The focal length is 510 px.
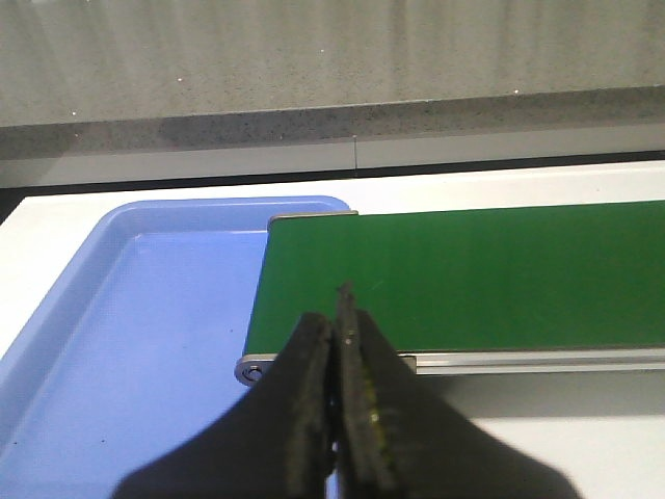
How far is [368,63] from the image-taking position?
0.67m

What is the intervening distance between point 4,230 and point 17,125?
0.398ft

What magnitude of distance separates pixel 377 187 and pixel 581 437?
1.119 feet

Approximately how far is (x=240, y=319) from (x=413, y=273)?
16.1 centimetres

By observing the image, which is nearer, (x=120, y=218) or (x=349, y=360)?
(x=349, y=360)

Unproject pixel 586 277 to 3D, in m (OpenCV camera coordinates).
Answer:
(0.178, 0.036, 0.362)

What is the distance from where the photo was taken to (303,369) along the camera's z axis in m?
0.09

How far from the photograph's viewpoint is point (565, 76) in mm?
584

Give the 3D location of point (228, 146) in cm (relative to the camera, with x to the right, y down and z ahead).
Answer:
(-12.5, -9.5, 60.4)

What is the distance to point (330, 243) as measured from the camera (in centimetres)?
41.7

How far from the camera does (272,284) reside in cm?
38.2

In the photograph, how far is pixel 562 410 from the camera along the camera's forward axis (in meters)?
0.36

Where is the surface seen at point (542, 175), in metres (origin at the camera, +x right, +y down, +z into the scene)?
(0.244, -0.060, 0.597)

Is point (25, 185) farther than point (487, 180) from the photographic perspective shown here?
Yes

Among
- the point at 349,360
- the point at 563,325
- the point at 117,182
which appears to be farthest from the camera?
the point at 117,182

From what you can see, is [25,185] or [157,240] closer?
[157,240]

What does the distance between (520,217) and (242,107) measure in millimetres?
330

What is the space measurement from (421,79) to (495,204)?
17.5cm

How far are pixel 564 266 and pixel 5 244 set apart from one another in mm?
559

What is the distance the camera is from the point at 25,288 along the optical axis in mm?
499

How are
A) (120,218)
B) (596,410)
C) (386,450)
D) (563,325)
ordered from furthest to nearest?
(120,218) > (596,410) > (563,325) > (386,450)

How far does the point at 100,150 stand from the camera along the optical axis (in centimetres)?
61.2

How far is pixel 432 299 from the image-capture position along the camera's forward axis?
1.170ft
